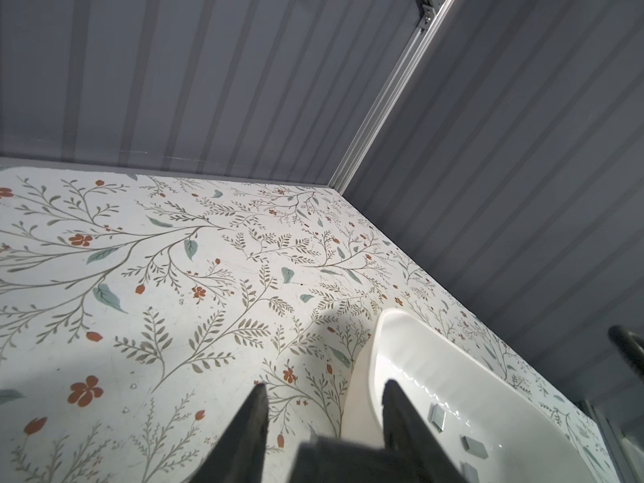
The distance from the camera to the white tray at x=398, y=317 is 0.299 meters.
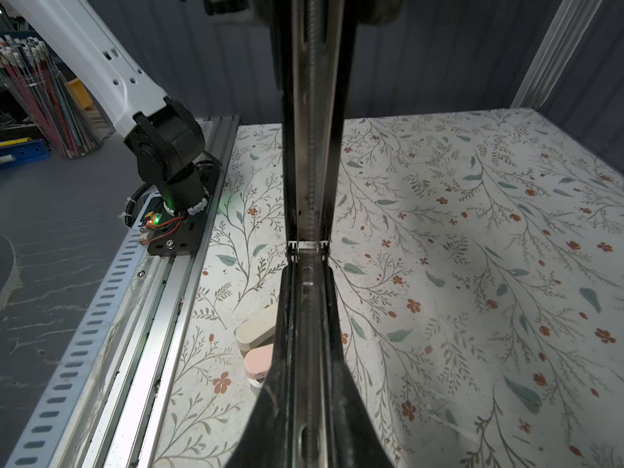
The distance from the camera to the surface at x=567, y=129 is 0.591 meters.
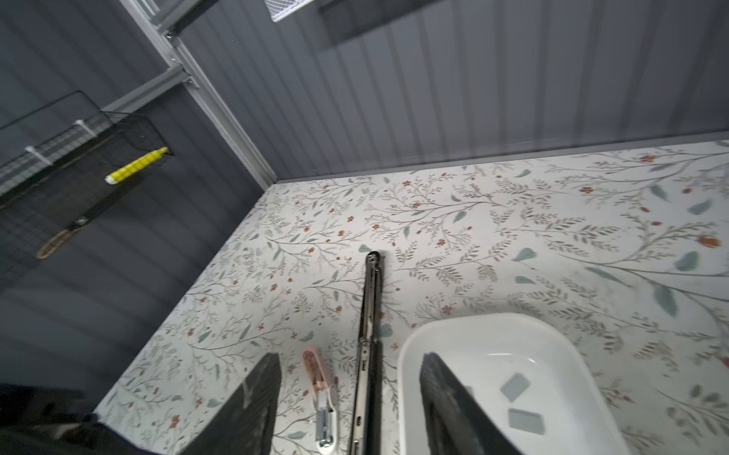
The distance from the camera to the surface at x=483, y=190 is 0.469 meters.
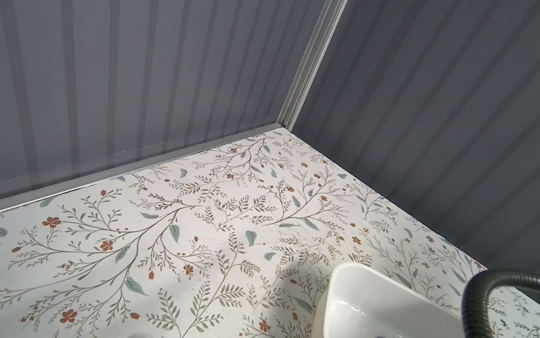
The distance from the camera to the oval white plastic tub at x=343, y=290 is 0.386 meters.
